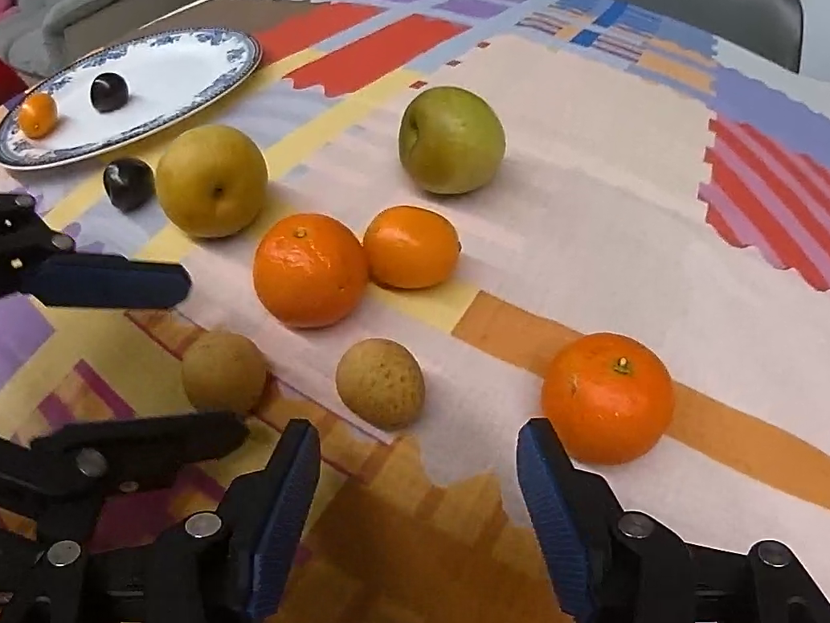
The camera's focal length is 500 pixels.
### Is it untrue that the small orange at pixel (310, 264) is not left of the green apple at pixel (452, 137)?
Yes.

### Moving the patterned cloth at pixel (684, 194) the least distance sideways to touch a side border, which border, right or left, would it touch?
Right.

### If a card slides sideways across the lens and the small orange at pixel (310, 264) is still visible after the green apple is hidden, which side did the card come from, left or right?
Right.

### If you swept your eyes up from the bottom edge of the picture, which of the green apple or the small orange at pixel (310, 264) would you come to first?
The small orange.

